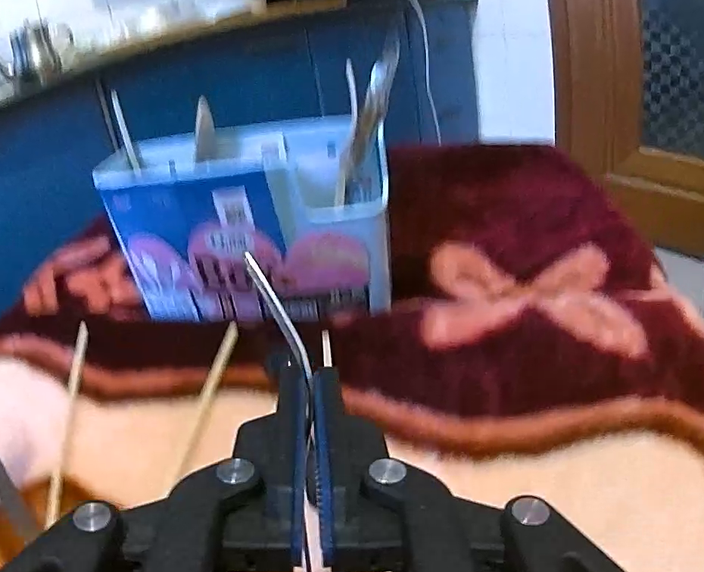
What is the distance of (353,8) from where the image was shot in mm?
929

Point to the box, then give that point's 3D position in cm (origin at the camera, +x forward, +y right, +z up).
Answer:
(250, 229), at (26.4, -5.8, 3.2)

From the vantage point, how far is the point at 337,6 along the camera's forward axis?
89.4 cm

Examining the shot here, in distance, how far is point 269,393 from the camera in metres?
0.247

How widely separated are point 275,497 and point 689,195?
1538mm

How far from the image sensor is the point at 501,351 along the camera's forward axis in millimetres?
251

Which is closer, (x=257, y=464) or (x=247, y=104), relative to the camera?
(x=257, y=464)

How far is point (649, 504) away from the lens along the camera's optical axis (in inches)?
6.09

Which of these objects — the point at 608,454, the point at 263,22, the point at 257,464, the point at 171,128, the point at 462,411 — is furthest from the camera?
the point at 263,22

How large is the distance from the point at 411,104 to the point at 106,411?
1182 mm

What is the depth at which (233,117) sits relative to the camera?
817 millimetres

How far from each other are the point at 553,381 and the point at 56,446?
0.283 meters

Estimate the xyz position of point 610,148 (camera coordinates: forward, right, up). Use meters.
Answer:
(1.265, 0.832, 0.420)

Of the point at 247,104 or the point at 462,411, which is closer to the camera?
the point at 462,411

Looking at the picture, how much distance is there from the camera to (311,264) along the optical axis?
28.1cm

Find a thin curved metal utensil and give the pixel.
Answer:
(277, 305)

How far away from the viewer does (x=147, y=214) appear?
10.50 inches

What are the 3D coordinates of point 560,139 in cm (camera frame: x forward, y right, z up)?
(136.6, 69.6, 46.6)

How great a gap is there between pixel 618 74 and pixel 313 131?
4.219ft
